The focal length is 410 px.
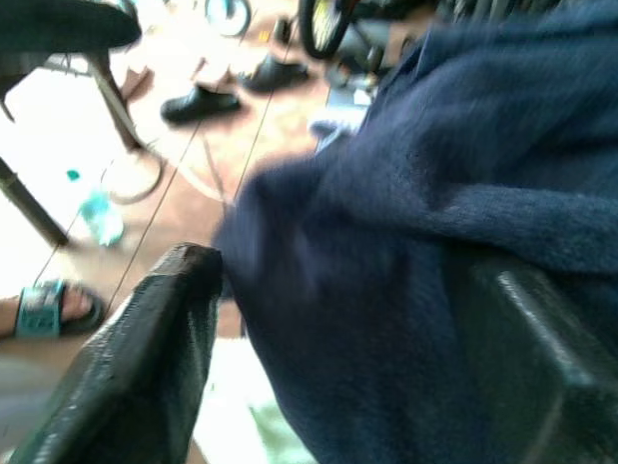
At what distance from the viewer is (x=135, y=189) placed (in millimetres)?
1022

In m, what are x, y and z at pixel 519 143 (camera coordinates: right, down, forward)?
(0.049, -0.021, 0.094)

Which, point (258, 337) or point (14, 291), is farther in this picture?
point (14, 291)

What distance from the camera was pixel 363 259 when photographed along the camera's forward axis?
9.6 centimetres

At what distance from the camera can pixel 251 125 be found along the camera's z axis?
1145 millimetres

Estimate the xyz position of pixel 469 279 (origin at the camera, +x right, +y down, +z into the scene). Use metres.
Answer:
(0.031, 0.009, 0.079)

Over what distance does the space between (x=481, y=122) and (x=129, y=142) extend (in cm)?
115.5

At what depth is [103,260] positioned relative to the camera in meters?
0.912

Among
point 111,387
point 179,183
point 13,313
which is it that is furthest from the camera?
point 179,183

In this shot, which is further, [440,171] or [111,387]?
[440,171]

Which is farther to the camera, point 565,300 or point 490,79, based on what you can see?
point 490,79

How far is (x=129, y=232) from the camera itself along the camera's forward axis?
0.951 meters

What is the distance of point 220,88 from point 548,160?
47.50 inches

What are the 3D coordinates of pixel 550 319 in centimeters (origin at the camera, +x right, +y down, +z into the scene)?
(3.7, 1.3, 6.2)

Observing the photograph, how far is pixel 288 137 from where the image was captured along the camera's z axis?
3.668 ft

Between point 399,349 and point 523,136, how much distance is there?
0.186 ft

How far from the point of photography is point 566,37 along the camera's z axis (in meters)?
0.104

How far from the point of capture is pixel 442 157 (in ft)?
0.287

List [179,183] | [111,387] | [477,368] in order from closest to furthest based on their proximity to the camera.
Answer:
[111,387], [477,368], [179,183]

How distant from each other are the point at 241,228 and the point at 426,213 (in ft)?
0.160

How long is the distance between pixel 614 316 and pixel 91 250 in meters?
1.017

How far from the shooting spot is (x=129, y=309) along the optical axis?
0.222ft

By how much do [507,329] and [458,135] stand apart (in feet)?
0.140
